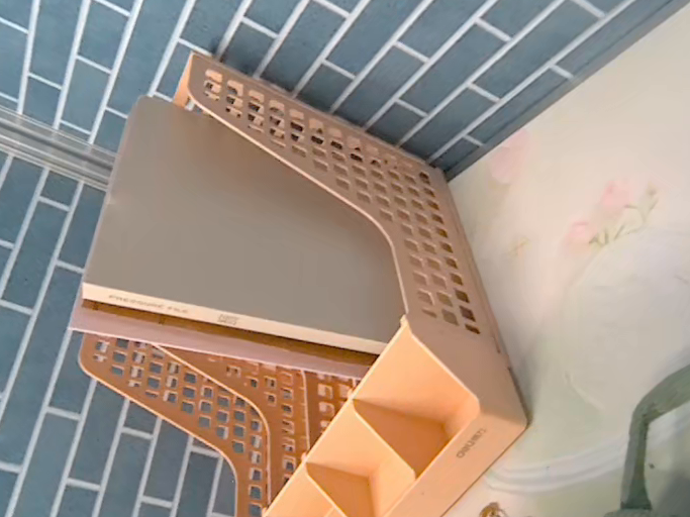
> Is the spot at (687,211) nearer the camera than the spot at (588,73), or is it the reverse?
A: the spot at (588,73)
B: the spot at (687,211)
B: the spot at (687,211)
> What's the camera's distance to the spot at (672,340)?
A: 0.86m
B: 1.81m
C: 0.40m
C: 0.40m
> Tell me the distance from the camera to the spot at (223,280).
A: 1.01m
B: 0.50m
B: 0.50m
> What's the as-the-crow-flies distance from the spot at (150,387) to the spot at (687,211)?
A: 0.56m
B: 0.89m
A: 0.56m
> I want to know how far the spot at (613,307) is from the camera.
A: 0.45m
B: 0.73m
A: 0.45m
> Of the two, the spot at (150,387) and the spot at (300,260), which is closest to the camera?
A: the spot at (150,387)
B: the spot at (300,260)
B: the spot at (300,260)
